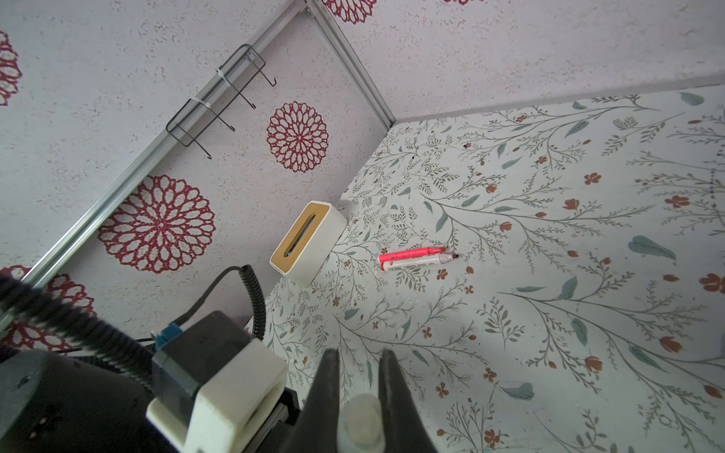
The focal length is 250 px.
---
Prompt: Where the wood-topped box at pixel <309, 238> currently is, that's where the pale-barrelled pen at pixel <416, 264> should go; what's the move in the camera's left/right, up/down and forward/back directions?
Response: Left 0.193m, then up 0.026m, then forward 0.154m.

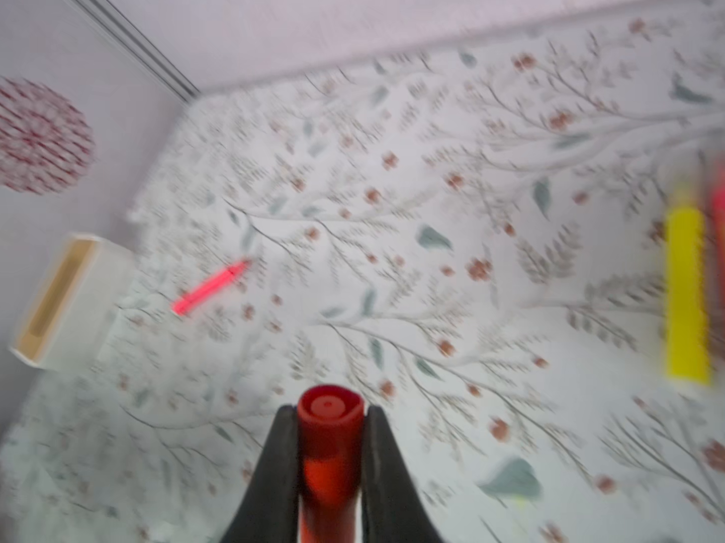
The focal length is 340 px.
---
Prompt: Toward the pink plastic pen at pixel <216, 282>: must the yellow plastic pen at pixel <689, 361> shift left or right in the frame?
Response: Left.

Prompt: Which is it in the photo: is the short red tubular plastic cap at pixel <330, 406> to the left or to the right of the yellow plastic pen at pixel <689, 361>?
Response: Left.

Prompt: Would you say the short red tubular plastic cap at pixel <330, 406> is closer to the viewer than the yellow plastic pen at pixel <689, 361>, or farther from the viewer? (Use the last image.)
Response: Closer.

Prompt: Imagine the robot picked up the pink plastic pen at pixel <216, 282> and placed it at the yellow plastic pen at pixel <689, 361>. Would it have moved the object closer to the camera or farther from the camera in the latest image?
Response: Closer.

